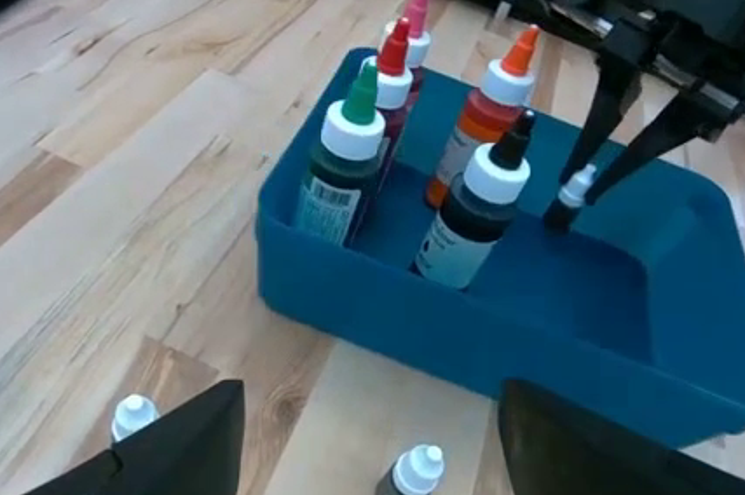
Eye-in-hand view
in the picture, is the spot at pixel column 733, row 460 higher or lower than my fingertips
Lower.
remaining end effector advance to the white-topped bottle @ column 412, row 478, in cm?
9.4 cm.
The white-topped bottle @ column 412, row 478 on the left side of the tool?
No.
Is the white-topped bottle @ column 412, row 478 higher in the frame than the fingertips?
No.
